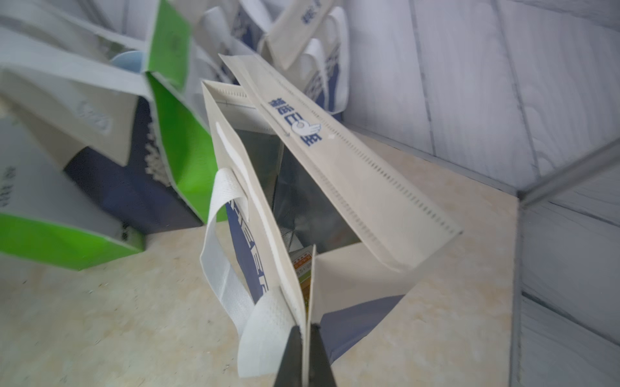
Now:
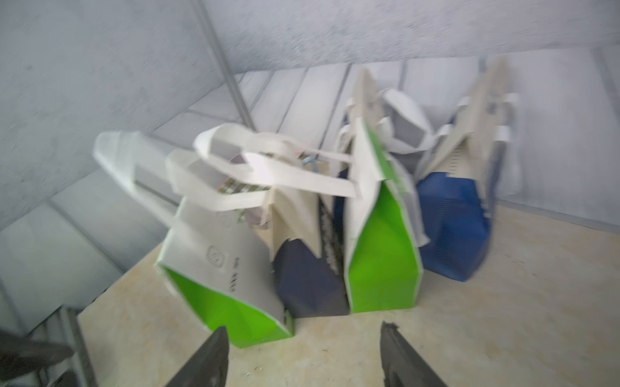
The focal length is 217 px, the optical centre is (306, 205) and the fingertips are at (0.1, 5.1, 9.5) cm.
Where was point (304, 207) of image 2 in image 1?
[88, 105]
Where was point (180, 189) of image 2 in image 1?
out of view
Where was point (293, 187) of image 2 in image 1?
[46, 72]
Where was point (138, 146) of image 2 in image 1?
out of view
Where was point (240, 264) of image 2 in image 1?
[17, 175]
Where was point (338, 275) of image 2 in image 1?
[170, 187]
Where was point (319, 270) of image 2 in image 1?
[144, 181]
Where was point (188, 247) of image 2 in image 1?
out of view
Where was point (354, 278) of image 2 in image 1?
[186, 189]
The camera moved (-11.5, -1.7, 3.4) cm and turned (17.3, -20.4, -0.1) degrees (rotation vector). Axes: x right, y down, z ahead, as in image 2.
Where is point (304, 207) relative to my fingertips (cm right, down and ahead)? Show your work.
Same point in image 1: (88, 105)
Lens distortion: small
Corrected for the turn = (88, 105) rotated by (-17.3, 20.4, 0.1) degrees = (215, 190)
Shift in x = 215 − 304 = -89 px
Pixels from centre = 215 − 306 = -91 px
Depth = (focal length × move right − pixels from centre × move ahead) / shift = (217 × (-11.5) − (-91) × 3.4) / (-89) = (-2495.5 − (-309.4)) / (-89) = -2186.1 / (-89) = 24.6 cm
Right of the camera = (x − centre x) × depth / focal length = (304 − 306) × 24.6 / 217 = -0.2 cm
Down from the camera = (y − centre y) × depth / focal length = (207 − 205) × 24.6 / 217 = 0.2 cm
Offset = (right, down, depth) − fingertips = (-0.2, 0.2, 24.6) − (0.1, 5.1, 9.5) = (-0.3, -4.9, 15.1) cm
Between the fingers? no
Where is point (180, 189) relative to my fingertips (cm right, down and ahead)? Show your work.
Same point in image 1: out of view, so can't triangulate
Estimated depth ≈ 21.7 cm
Right of the camera = (x − centre x) × depth / focal length = (180 − 306) × 21.7 / 217 = -12.6 cm
Down from the camera = (y − centre y) × depth / focal length = (189 − 205) × 21.7 / 217 = -1.6 cm
Offset = (right, down, depth) − fingertips = (-12.6, -1.6, 21.7) − (0.1, 5.1, 9.5) = (-12.7, -6.7, 12.2) cm
Between the fingers? no
